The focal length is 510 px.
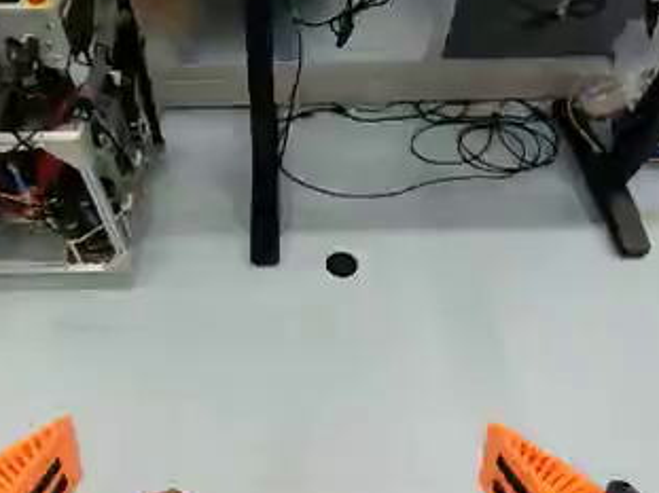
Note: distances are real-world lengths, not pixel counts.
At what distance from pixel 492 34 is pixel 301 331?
3.140 feet

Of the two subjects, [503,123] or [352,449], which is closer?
[352,449]

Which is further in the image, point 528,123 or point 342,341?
point 528,123

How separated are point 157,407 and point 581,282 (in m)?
0.981

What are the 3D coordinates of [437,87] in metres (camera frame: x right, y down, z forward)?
(0.303, -0.446, 1.584)

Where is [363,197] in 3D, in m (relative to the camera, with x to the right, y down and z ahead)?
(0.081, -0.117, 1.338)

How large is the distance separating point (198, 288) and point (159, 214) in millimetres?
249

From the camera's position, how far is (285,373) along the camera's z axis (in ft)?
3.275

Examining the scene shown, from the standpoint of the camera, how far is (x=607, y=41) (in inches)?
59.05

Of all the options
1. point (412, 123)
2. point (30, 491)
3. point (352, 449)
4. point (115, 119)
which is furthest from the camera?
point (412, 123)

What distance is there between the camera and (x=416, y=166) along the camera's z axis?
1434mm

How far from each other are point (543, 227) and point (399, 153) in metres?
0.419

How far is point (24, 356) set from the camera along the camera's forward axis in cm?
97.3

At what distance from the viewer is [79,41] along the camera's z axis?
904 millimetres

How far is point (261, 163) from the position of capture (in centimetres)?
117.5

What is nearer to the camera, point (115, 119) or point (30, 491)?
point (30, 491)

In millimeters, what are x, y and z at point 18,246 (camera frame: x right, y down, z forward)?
(-689, -1, 1076)

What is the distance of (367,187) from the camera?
136.5cm

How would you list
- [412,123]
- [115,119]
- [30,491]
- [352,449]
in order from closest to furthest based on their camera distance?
[30,491], [352,449], [115,119], [412,123]

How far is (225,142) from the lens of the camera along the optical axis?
1.433 meters

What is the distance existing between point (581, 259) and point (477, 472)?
61.1 cm

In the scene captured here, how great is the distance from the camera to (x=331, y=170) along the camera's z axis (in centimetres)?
139.8

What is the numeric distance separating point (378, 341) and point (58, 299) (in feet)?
2.315
